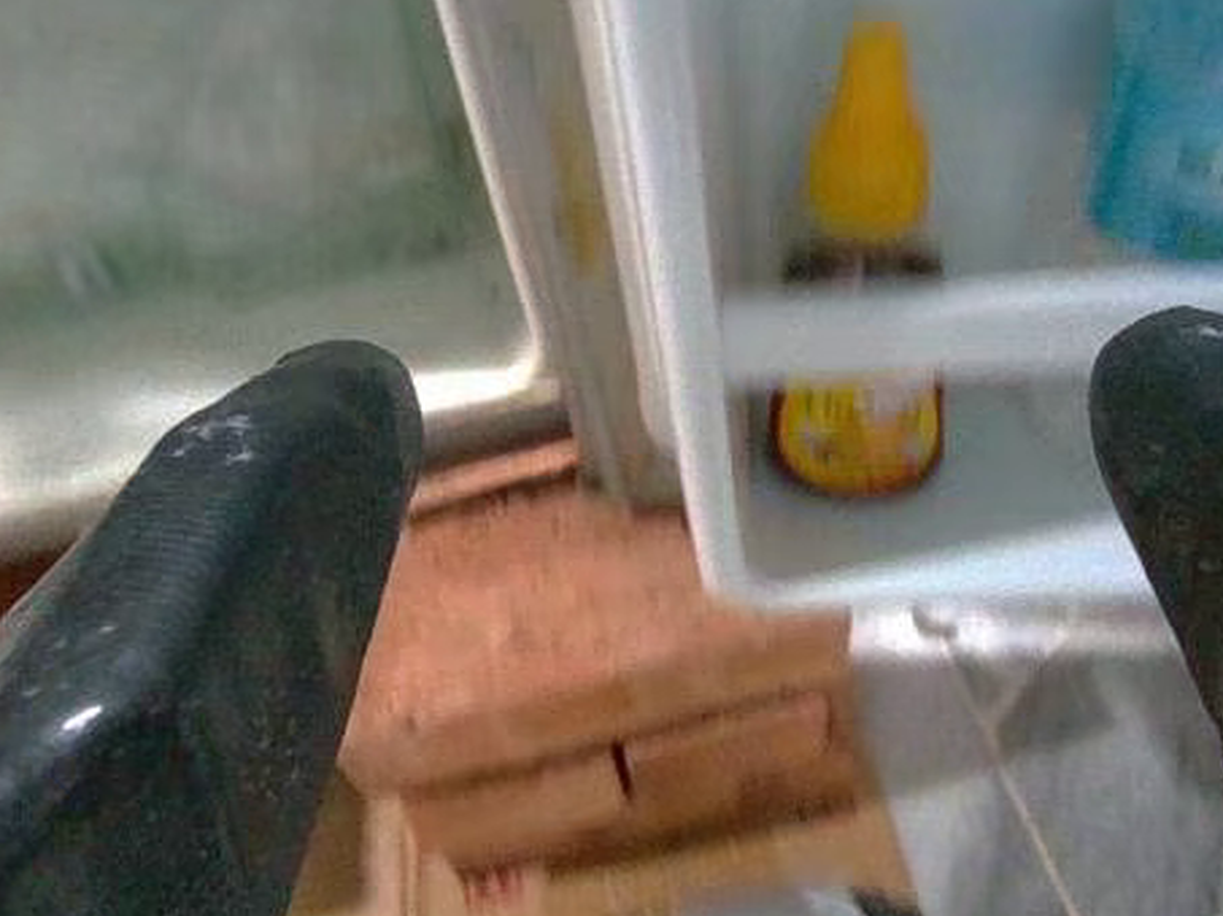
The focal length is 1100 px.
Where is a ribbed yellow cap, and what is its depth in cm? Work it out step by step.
Location: (870, 163)
Opposite edges: (867, 22), (867, 239)
Span in the image = 239 - 22 = 217 px
True span ~ 5.1 cm
Distance from the camera = focal length * true span / span in the image = 1100 * 5.1 / 217 = 25.9 cm
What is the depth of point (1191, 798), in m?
0.586
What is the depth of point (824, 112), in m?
0.274
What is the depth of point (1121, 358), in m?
0.098
